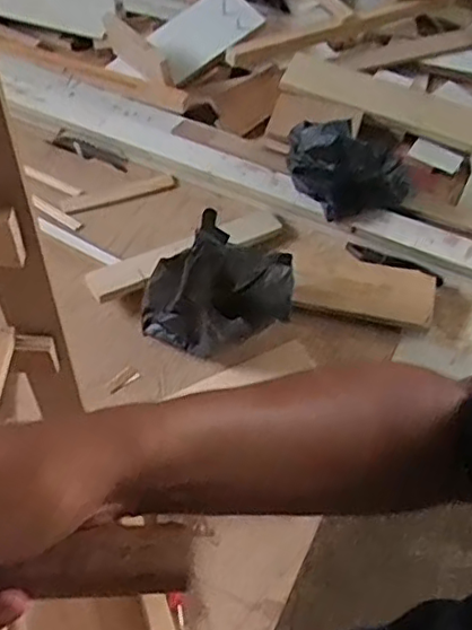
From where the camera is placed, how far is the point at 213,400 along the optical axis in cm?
33.7

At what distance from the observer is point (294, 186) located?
3.390 ft

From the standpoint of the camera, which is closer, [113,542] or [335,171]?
[113,542]

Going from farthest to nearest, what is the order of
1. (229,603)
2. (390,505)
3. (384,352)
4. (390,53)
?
1. (390,53)
2. (384,352)
3. (229,603)
4. (390,505)

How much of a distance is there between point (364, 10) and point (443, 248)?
626 millimetres

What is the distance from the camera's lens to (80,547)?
0.965 feet

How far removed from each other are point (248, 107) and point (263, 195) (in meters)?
0.198

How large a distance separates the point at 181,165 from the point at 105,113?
184 millimetres

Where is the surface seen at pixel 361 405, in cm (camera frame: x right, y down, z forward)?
(7.0, 5.0, 37.4)

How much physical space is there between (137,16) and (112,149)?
34.0cm

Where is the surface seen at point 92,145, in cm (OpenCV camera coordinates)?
(-23.4, -27.6, 112.8)

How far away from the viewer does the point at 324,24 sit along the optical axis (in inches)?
51.44

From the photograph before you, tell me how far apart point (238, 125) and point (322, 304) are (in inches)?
14.68

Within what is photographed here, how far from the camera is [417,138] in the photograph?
1.200 m

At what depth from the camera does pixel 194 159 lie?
1077 mm

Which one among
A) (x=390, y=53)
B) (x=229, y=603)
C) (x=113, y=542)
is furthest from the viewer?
(x=390, y=53)

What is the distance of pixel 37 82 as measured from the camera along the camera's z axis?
118.4cm

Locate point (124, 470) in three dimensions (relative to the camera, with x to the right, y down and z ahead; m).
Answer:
(-0.047, 0.066, 0.286)

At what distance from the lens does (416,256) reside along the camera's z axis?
1003 mm

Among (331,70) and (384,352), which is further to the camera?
(331,70)

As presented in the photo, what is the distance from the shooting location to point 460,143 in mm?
1184

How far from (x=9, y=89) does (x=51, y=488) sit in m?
1.031

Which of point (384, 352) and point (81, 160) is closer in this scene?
point (384, 352)
